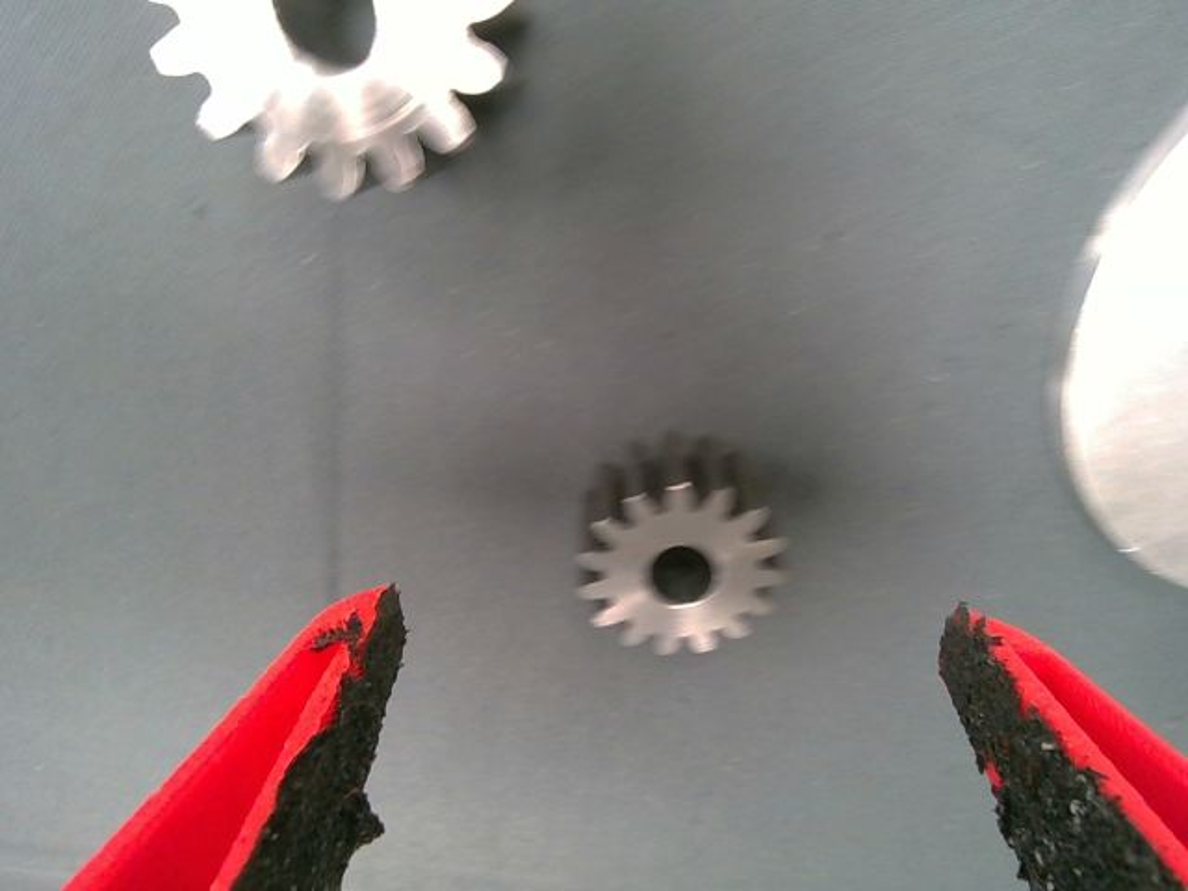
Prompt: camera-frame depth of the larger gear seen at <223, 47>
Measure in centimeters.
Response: It's 10.3 cm away.

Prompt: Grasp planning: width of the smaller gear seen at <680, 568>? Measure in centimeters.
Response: I'd estimate 3.7 cm.

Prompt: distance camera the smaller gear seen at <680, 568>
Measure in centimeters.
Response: Roughly 15.6 cm.

